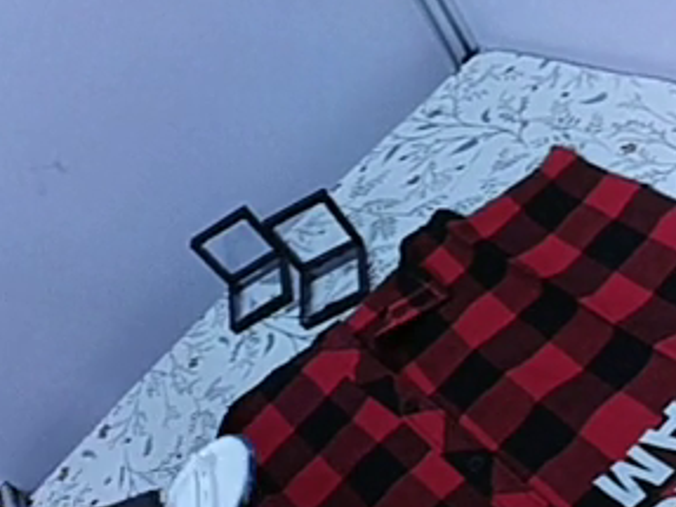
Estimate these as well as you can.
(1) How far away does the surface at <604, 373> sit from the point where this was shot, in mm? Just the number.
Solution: 496
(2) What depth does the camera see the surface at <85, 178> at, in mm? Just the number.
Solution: 784
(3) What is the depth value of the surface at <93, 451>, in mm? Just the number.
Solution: 776
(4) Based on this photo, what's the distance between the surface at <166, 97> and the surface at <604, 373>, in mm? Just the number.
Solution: 520
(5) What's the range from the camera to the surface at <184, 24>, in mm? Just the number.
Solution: 786
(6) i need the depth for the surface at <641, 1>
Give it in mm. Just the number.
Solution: 637
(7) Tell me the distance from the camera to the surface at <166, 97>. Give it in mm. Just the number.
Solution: 801
